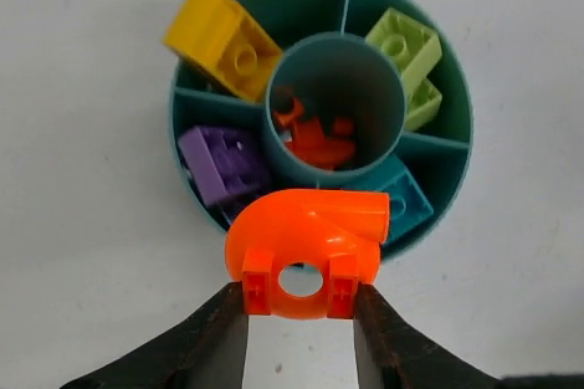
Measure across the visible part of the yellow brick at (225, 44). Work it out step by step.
Actual span ~ 3.4 cm
Edges: (206, 76), (247, 11)
Apparent span = sqrt((247 - 206)**2 + (76 - 11)**2) = 77 px
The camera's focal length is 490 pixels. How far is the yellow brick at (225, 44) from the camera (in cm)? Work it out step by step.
Depth = focal length * actual span / apparent span = 490 * 3.4 / 77 = 21.6 cm
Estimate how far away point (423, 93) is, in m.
0.26
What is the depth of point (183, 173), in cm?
22.2
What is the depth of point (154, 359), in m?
0.09
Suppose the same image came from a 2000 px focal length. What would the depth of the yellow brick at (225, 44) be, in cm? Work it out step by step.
Depth = focal length * actual span / apparent span = 2000 * 3.4 / 77 = 88.3 cm
